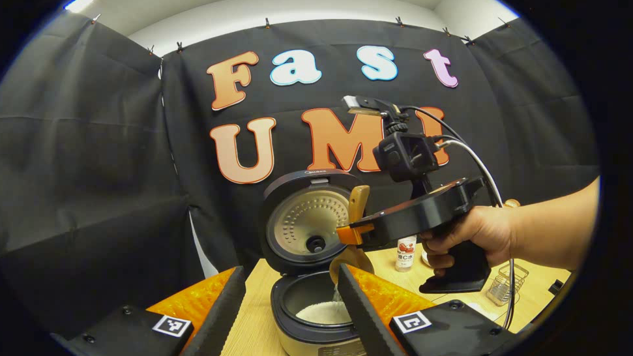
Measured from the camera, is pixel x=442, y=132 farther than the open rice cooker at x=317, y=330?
Yep.

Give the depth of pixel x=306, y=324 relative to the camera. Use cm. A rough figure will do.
Somewhere near 25 centimeters.

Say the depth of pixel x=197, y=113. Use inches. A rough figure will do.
I'd estimate 34 inches.

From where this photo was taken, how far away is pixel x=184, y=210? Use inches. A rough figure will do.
Its depth is about 34 inches.

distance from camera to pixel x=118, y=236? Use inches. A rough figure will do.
Estimated at 17 inches.

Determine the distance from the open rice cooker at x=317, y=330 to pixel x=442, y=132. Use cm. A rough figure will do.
I'd say 96 centimeters.

